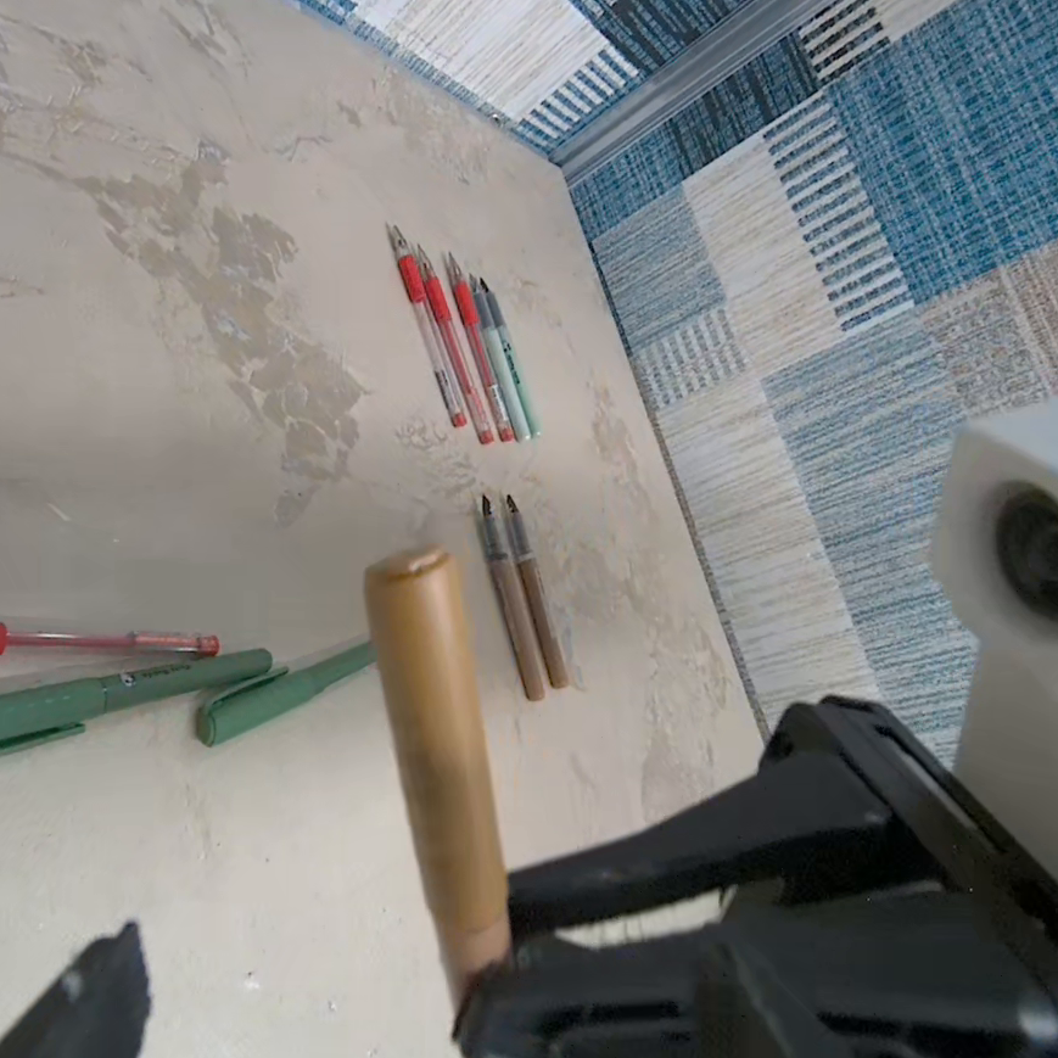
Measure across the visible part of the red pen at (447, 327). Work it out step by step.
Real span ≈ 13.8 cm
Opposite edges: (420, 249), (489, 443)
Span in pixels = sqrt((489 - 420)^2 + (443 - 249)^2) = 206 px
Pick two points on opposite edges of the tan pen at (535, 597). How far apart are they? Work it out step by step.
Real span ≈ 12.3 cm
Opposite edges: (506, 496), (562, 687)
Span in pixels = sqrt((562 - 506)^2 + (687 - 496)^2) = 199 px
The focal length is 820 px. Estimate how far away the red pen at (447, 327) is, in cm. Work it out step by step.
Depth = focal length * real span / span in pixels = 820 * 13.8 / 206 = 54.9 cm
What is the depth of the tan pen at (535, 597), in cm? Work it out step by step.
Depth = focal length * real span / span in pixels = 820 * 12.3 / 199 = 50.7 cm
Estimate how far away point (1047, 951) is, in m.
0.124
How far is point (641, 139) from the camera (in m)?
0.881
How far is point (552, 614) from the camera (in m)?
0.553
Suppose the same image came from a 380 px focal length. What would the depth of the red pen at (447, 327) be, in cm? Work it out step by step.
Depth = focal length * real span / span in pixels = 380 * 13.8 / 206 = 25.5 cm
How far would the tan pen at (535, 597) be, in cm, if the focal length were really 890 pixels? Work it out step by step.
Depth = focal length * real span / span in pixels = 890 * 12.3 / 199 = 55.0 cm
